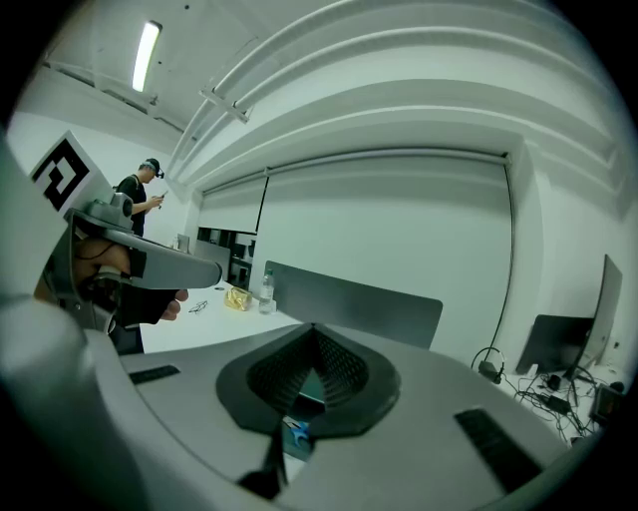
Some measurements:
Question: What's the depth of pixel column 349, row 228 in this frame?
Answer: About 89.6 cm

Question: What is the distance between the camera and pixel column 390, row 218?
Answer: About 77.7 cm

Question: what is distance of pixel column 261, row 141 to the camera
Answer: About 117.5 cm

